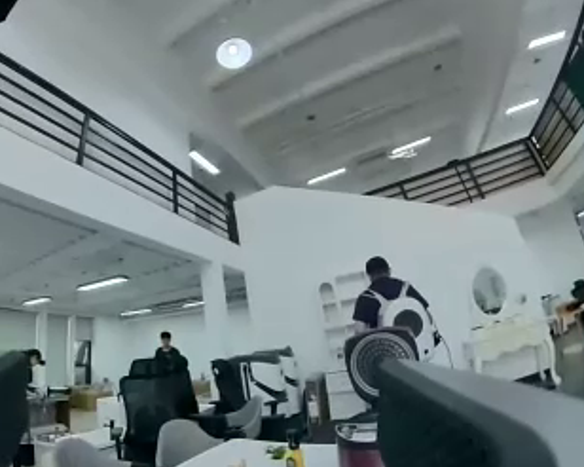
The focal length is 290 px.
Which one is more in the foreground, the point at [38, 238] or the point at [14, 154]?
The point at [14, 154] is closest.

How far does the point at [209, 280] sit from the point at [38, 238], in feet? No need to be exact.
Approximately 8 ft.

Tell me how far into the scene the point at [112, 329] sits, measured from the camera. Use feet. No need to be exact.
24 ft.

